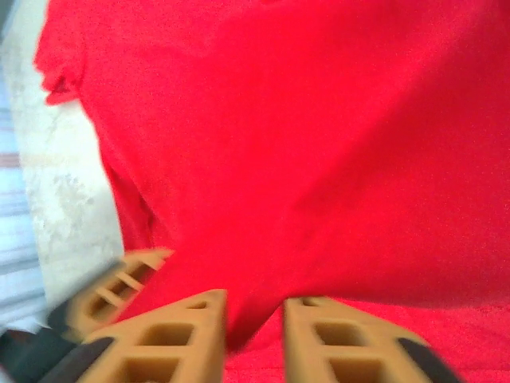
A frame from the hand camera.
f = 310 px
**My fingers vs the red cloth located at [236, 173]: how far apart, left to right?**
Left: 17 mm.

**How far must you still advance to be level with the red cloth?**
Around 173 mm.

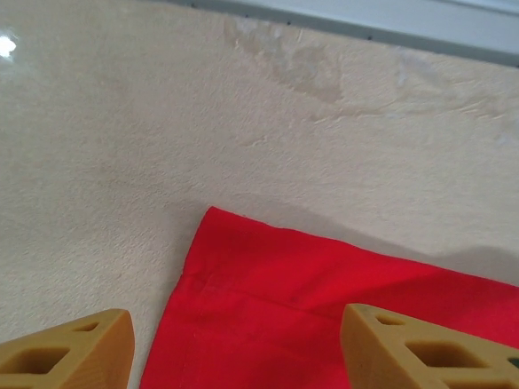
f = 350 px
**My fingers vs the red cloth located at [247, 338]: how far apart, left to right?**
Right: 5 mm.

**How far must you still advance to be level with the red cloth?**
Around 23 mm.

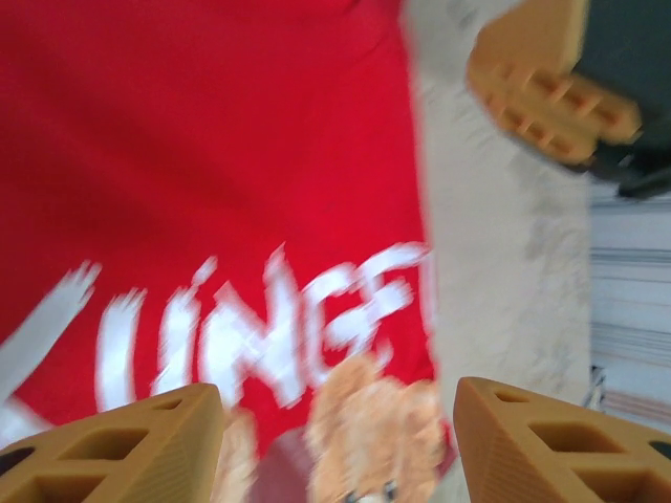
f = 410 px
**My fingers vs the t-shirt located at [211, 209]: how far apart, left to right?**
Left: 44 mm.

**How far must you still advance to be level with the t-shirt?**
Around 68 mm.

